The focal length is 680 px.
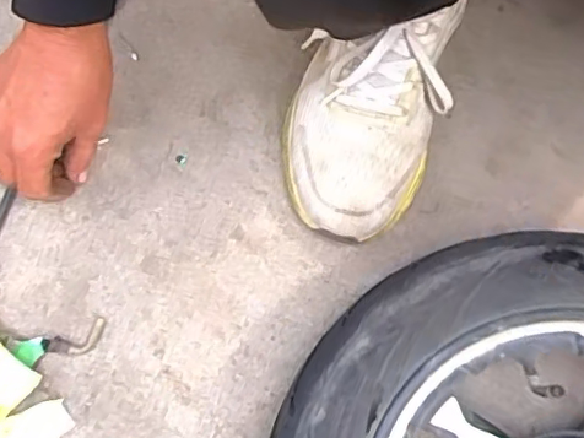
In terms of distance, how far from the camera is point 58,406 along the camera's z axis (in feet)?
1.53

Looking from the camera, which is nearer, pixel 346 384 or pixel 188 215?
pixel 346 384

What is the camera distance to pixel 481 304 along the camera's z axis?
42.6 cm

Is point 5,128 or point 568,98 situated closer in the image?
point 5,128

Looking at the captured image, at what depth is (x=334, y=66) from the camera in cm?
48.1

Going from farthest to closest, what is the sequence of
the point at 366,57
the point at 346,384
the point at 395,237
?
the point at 395,237, the point at 366,57, the point at 346,384

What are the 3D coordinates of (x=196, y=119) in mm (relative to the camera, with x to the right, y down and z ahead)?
(-76, -80, 544)

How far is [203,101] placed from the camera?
1.800 ft

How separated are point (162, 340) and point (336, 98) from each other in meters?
0.21

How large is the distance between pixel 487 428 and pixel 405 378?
0.07m

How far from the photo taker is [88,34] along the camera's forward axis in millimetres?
437

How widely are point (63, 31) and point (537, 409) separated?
40.1cm

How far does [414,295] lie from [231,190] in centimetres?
17.1

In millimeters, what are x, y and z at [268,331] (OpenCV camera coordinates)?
(-17, 81, 490)

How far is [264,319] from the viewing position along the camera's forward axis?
0.49m

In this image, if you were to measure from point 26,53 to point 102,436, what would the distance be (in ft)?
0.85

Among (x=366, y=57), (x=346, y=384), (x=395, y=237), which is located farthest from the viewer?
(x=395, y=237)

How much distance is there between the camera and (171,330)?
1.607ft

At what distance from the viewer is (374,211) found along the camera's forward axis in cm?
47.8

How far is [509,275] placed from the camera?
431 millimetres

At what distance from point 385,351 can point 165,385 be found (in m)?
0.16

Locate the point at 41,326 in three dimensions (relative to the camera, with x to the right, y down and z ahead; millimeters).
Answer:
(-179, 77, 485)

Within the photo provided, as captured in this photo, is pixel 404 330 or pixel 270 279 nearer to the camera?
pixel 404 330
